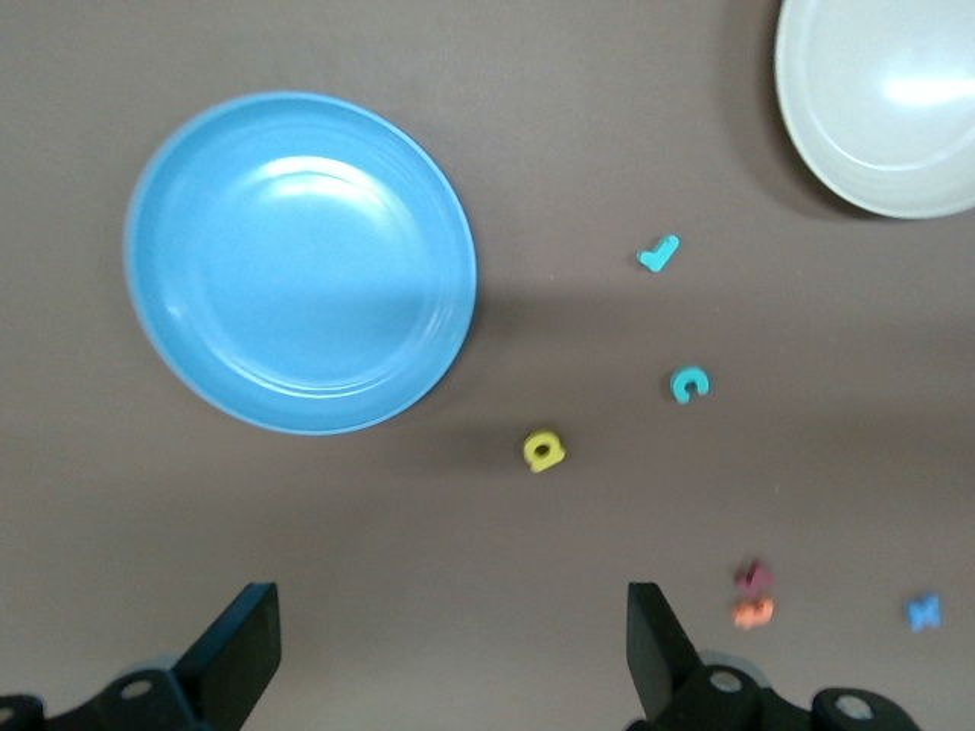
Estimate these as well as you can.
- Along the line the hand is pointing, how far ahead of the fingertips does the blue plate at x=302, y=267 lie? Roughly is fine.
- 202 mm.
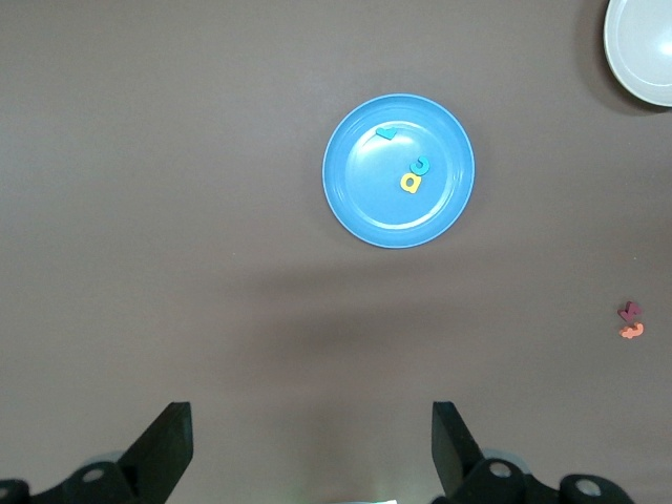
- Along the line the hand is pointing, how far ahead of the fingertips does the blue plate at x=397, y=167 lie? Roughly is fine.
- 393 mm.
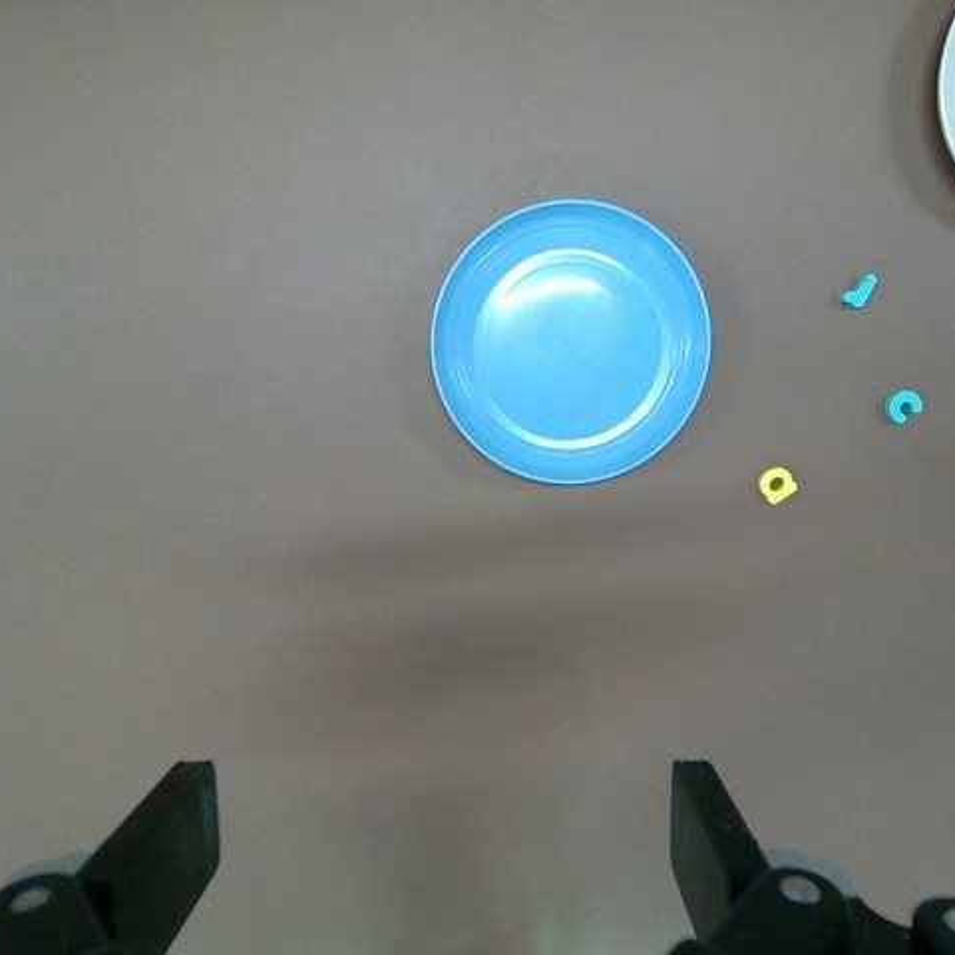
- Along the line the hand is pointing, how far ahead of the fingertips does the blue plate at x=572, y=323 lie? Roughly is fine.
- 405 mm.
